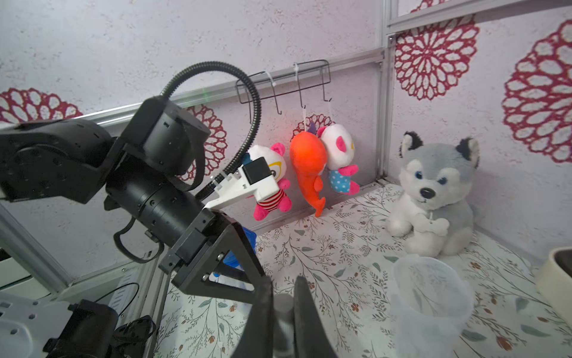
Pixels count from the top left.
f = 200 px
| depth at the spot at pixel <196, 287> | 17.5 cm |
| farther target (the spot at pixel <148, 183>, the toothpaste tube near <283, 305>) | The spot at pixel <148, 183> |
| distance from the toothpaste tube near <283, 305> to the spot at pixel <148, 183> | 19.2 cm |
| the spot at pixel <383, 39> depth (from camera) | 55.3 cm |
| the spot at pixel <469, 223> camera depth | 39.6 cm |
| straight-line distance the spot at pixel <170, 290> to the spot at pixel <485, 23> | 83.8 cm |
